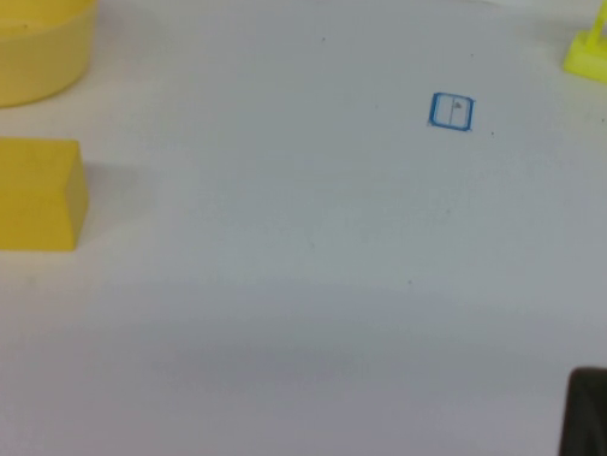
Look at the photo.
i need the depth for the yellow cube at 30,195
approximately 309mm
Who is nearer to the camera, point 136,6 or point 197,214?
point 197,214
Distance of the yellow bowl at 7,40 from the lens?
approximately 374mm
